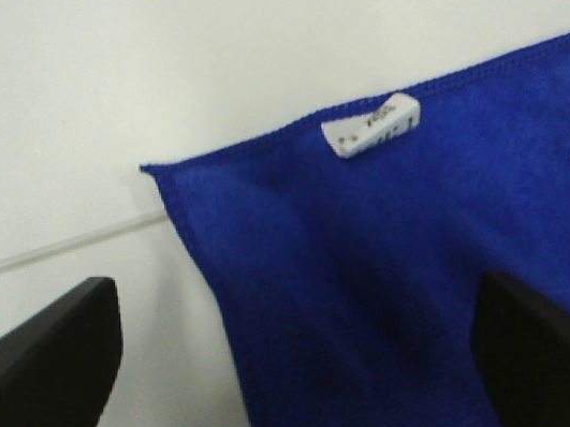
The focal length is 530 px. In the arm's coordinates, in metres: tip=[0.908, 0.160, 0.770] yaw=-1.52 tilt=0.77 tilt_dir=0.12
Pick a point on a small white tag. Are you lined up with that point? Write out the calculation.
Small white tag: pixel (370, 126)
Going straight down, the gripper lands at: (301, 333)
Offset right in the picture ≈ 0.023 m
Offset up in the picture ≈ 0.066 m
Picture right, in the arm's axes = (cos(yaw), sin(yaw)) = (cos(-1.52), sin(-1.52)) = (0.051, -0.999)
Picture up, in the arm's axes = (-sin(yaw), cos(yaw)) = (0.999, 0.051)
Move = offset right * picture right + offset up * picture up = 0.023 * (0.051, -0.999) + 0.066 * (0.999, 0.051) = (0.067, -0.020) m
Goal = tip + move = (0.908, 0.160) + (0.067, -0.020) = (0.975, 0.140) m
Distance to move = sqrt(0.067^2 + (-0.020)^2) = 0.070 m
Lined up (within 0.02 m)? 0.070 >= 0.02, so no
